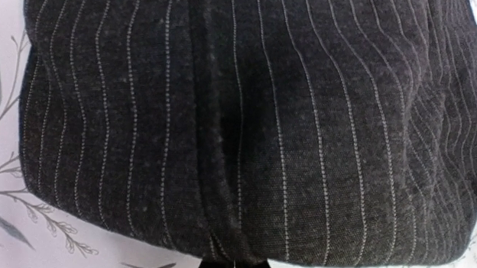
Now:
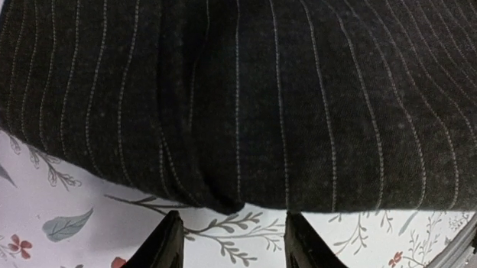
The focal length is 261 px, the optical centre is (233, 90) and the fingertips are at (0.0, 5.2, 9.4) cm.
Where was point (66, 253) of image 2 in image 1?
out of view
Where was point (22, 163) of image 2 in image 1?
[40, 230]
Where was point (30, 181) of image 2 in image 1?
[49, 246]
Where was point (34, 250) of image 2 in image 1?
out of view
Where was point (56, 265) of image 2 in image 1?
out of view
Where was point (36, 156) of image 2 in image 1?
[53, 225]
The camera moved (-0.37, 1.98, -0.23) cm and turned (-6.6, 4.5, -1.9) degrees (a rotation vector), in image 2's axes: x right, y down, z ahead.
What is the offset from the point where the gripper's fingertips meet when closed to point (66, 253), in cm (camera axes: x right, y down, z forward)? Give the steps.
Match in image 1: out of view, so can't triangulate
Estimated depth ~ 9.3 cm
Right of the camera ~ -8.3 cm
Down from the camera ~ 8.1 cm
From the fingertips = (right, down, depth) - fingertips = (-8.3, 8.1, 9.3) - (0.0, 5.2, 9.4) = (-8.3, 2.9, -0.1) cm
Is that point where the fingertips would close? no
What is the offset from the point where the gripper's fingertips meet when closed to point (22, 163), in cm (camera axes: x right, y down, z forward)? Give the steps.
Match in image 1: (40, 230)
Lens distortion: too large to triangulate
Estimated depth ~ 8.8 cm
Right of the camera ~ -9.6 cm
Down from the camera ~ 3.3 cm
From the fingertips = (right, down, depth) - fingertips = (-9.6, 3.3, 8.8) - (0.0, 5.2, 9.4) = (-9.6, -1.9, -0.6) cm
Is that point where the fingertips would close? no
